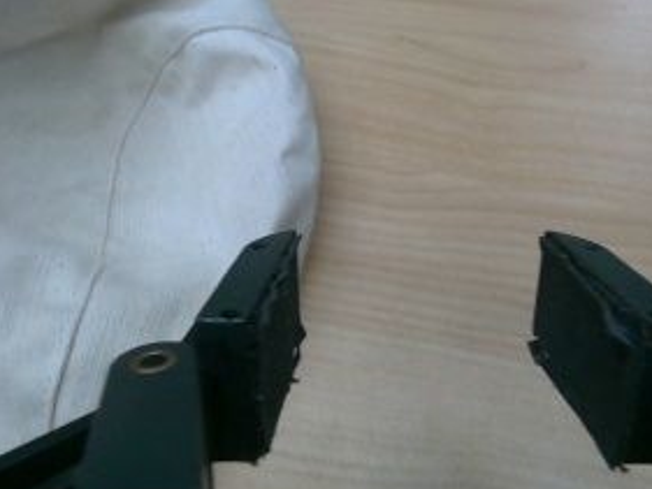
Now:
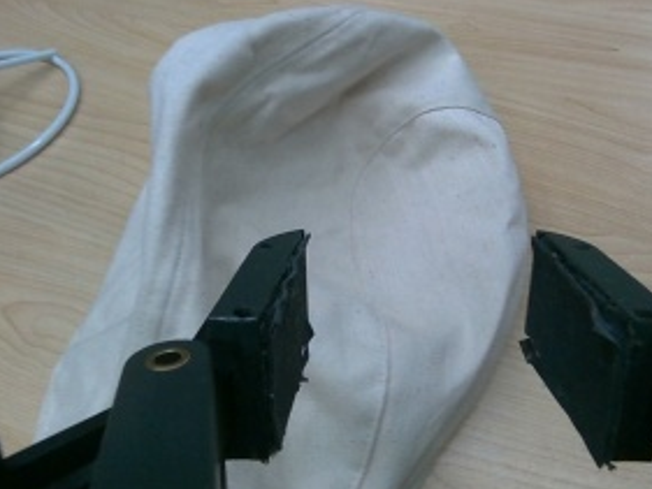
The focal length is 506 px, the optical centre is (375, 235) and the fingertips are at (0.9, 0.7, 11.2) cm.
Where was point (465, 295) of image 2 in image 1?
[228, 241]
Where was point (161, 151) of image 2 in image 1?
out of view
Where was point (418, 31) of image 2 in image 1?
out of view
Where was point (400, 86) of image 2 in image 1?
[170, 10]
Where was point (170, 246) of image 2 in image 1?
out of view
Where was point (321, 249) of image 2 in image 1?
[66, 204]
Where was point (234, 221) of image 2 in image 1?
out of view
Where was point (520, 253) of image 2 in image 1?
[299, 186]
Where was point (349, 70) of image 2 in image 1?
out of view
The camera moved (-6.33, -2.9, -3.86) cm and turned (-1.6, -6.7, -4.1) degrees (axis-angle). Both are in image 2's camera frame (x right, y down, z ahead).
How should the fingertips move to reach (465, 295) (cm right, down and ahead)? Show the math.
Same point in image 1: (228, 241)
Lens distortion: small
With the camera's turn undone = (228, 241) rotated by (1.6, 6.7, 4.1) degrees = (291, 219)
Parallax in x = 291 − 465 = -174 px
Pixels from centre = 291 − 375 = -84 px
Depth = (focal length × move right − pixels from centre × move ahead) ÷ parallax = (506 × (-6.33) − (-84) × (-3.86)) ÷ (-174) = (-3202.98 − 324.24) ÷ (-174) = -3527.22 ÷ (-174) = 20.3 cm
Right of the camera = (x − centre x) × depth ÷ focal length = (465 − 375) × 20.3 ÷ 506 = 3.6 cm
Down from the camera = (y − centre y) × depth ÷ focal length = (295 − 235) × 20.3 ÷ 506 = 2.4 cm
From the fingertips = (right, down, depth) − fingertips = (3.6, 2.4, 20.3) − (0.9, 0.7, 11.2) = (2.7, 1.7, 9.1) cm
Between the fingers? no
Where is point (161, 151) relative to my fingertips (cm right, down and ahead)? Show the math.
Same point in image 1: out of view, so can't triangulate
Estimated depth ≈ 15.0 cm
Right of the camera = (x − centre x) × depth ÷ focal length = (161 − 375) × 15.0 ÷ 506 = -6.3 cm
Down from the camera = (y − centre y) × depth ÷ focal length = (151 − 235) × 15.0 ÷ 506 = -2.5 cm
From the fingertips = (right, down, depth) − fingertips = (-6.3, -2.5, 15.0) − (0.9, 0.7, 11.2) = (-7.2, -3.2, 3.8) cm
Between the fingers? no
